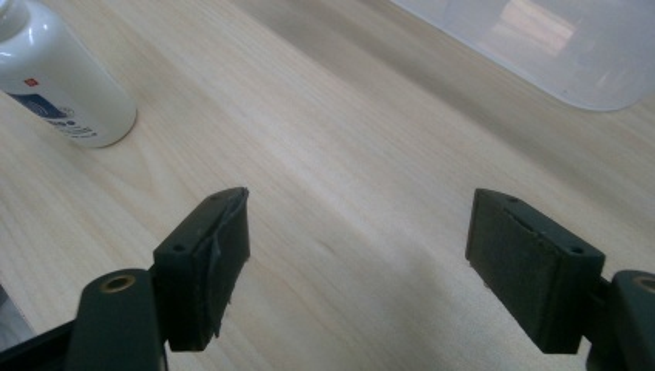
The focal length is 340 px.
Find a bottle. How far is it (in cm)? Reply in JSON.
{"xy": [57, 76], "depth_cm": 11.3}
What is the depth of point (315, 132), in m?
0.149
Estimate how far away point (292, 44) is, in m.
0.168
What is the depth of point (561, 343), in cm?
6.8
